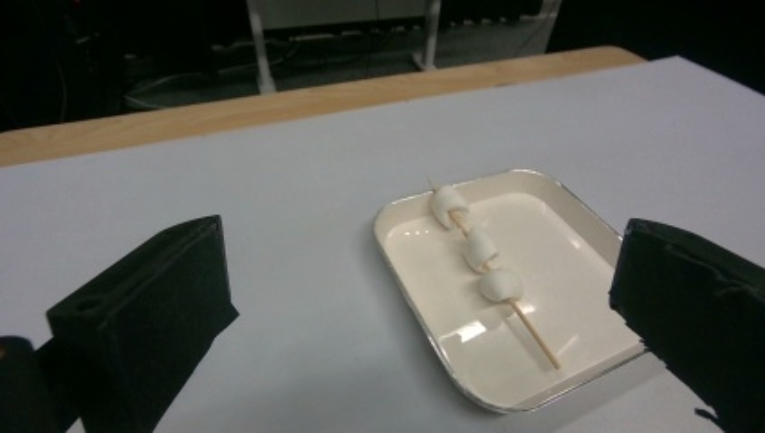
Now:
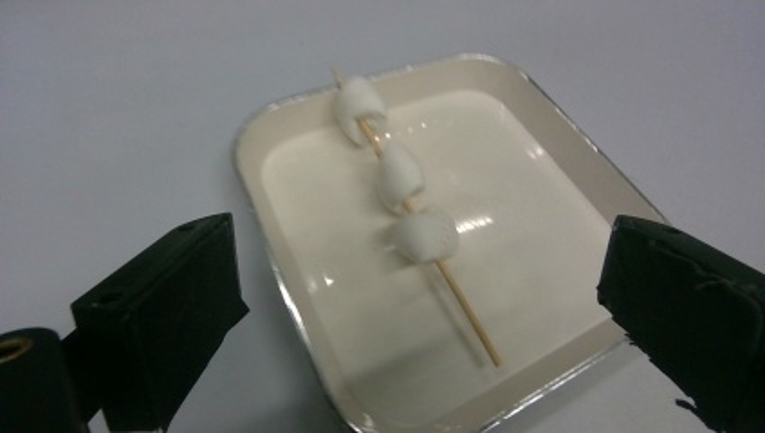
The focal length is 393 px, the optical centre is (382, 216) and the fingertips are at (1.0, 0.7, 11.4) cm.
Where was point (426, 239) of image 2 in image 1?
[503, 284]
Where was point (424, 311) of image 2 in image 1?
[502, 335]
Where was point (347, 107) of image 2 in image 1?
[442, 203]
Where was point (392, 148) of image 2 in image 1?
[475, 229]
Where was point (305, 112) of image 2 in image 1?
[412, 207]
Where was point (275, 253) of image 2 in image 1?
[408, 291]
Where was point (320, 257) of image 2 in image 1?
[429, 299]
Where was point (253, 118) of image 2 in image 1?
[382, 209]
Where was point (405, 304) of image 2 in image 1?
[489, 330]
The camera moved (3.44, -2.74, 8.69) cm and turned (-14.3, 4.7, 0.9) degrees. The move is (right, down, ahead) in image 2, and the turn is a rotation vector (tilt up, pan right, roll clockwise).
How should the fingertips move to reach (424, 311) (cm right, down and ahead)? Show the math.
In image 1: (502, 335)
Lens distortion: small
Without the rotation = (502, 335) rotated by (14.3, -4.7, -0.9) degrees = (464, 231)
Disparity in y = 231 - 311 = -80 px
Pixels from centre = 231 - 216 = 15 px
Depth = (focal length * move down - pixels from centre * move ahead) / disparity = (393 * (-2.74) - 15 * 8.69) / (-80) = (-1076.82 - 130.35) / (-80) = -1207.17 / (-80) = 15.1 cm
Right of the camera = (x - centre x) * depth / focal length = (424 - 382) * 15.1 / 393 = 1.6 cm
Down from the camera = (y - centre y) * depth / focal length = (311 - 216) * 15.1 / 393 = 3.7 cm
From the fingertips = (right, down, depth) - fingertips = (1.6, 3.7, 15.1) - (1.0, 0.7, 11.4) = (0.6, 3.0, 3.7) cm
Between the fingers? no
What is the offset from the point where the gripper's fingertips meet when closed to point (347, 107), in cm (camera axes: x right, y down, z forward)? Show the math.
In image 1: (442, 203)
Lens distortion: small
Without the rotation = (442, 203) rotated by (14.3, -4.7, -0.9) degrees = (410, 102)
Disparity in x = 410 - 347 = 63 px
Pixels from centre = 410 - 382 = 28 px
Depth = (focal length * move right - pixels from centre * move ahead) / disparity = (393 * 3.44 - 28 * 8.69) / 63 = (1351.92 - 243.32) / 63 = 1108.6 / 63 = 17.6 cm
Right of the camera = (x - centre x) * depth / focal length = (347 - 382) * 17.6 / 393 = -1.6 cm
Down from the camera = (y - centre y) * depth / focal length = (107 - 216) * 17.6 / 393 = -4.9 cm
From the fingertips = (right, down, depth) - fingertips = (-1.6, -4.9, 17.6) - (1.0, 0.7, 11.4) = (-2.6, -5.6, 6.2) cm
Between the fingers? no
